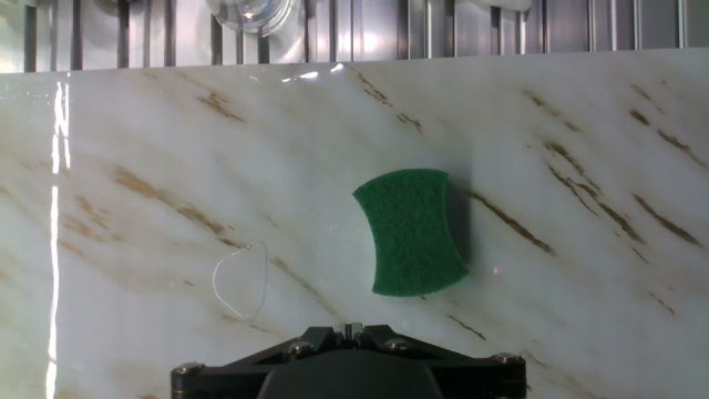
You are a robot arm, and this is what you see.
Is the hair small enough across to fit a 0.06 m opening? yes
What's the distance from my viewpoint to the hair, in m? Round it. The depth is 0.42 m.
